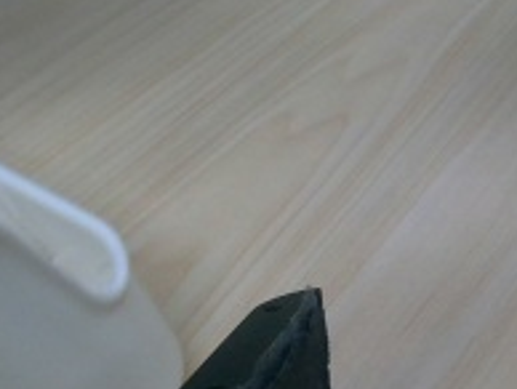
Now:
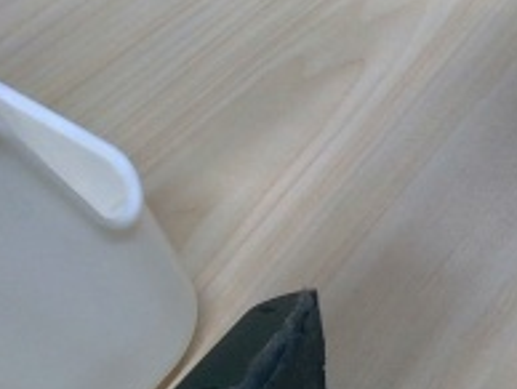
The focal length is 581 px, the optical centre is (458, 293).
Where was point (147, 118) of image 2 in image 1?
[137, 173]
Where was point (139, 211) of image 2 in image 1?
[127, 282]
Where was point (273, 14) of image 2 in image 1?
[260, 71]
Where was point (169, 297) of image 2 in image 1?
[154, 356]
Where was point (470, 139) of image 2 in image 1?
[447, 195]
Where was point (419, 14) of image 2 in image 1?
[401, 72]
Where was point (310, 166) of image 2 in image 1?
[294, 221]
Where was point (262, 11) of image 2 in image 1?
[250, 68]
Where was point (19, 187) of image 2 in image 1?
[14, 275]
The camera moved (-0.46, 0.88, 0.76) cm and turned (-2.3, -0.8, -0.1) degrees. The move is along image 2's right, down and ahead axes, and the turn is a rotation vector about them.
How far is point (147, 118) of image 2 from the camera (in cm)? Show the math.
Match in image 1: (137, 173)
Lens distortion: small
Without the rotation = (137, 173) rotated by (2.3, 0.8, 0.1) degrees = (145, 149)
Disparity in y = 149 − 118 = 31 px
Pixels from centre = 149 − 293 = -144 px
Depth = (focal length × move down − pixels from centre × move ahead) ÷ disparity = (581 × 0.88 − (-144) × 0.76) ÷ 31 = (511.28 − (-109.44)) ÷ 31 = 620.72 ÷ 31 = 20.0 cm
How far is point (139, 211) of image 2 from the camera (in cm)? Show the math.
Match in image 1: (127, 282)
Lens distortion: small
Without the rotation = (127, 282) rotated by (2.3, 0.8, 0.1) degrees = (137, 258)
Disparity in y = 258 − 211 = 47 px
Pixels from centre = 258 − 293 = -35 px
Depth = (focal length × move down − pixels from centre × move ahead) ÷ disparity = (581 × 0.88 − (-35) × 0.76) ÷ 47 = (511.28 − (-26.6)) ÷ 47 = 537.88 ÷ 47 = 11.4 cm
